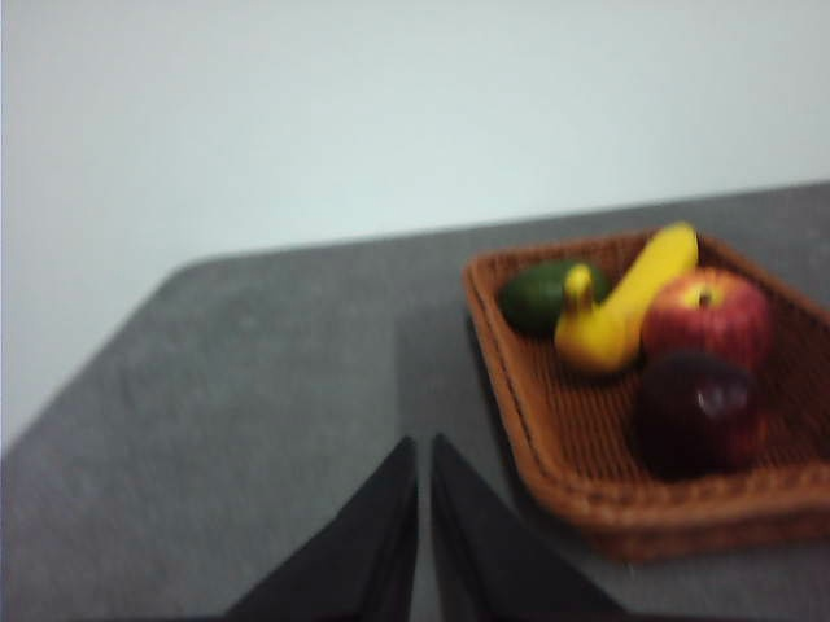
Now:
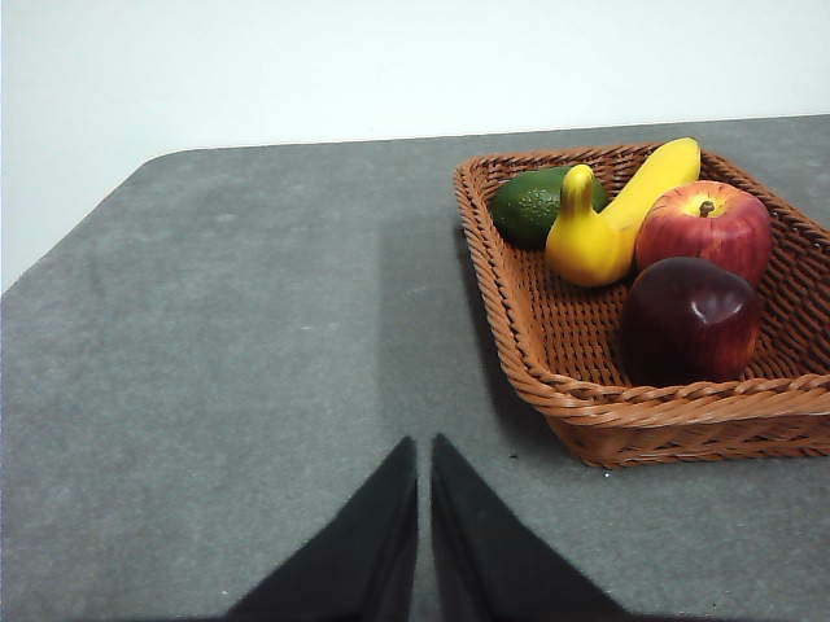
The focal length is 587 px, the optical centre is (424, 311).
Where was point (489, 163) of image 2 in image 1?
[495, 260]
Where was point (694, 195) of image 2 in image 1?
[692, 286]
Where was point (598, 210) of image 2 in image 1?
[602, 301]
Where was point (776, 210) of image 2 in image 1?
[775, 294]
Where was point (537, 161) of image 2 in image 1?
[540, 255]
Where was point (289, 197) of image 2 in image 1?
[308, 298]
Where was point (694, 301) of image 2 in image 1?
[700, 395]
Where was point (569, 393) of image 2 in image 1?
[585, 499]
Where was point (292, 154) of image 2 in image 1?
[309, 254]
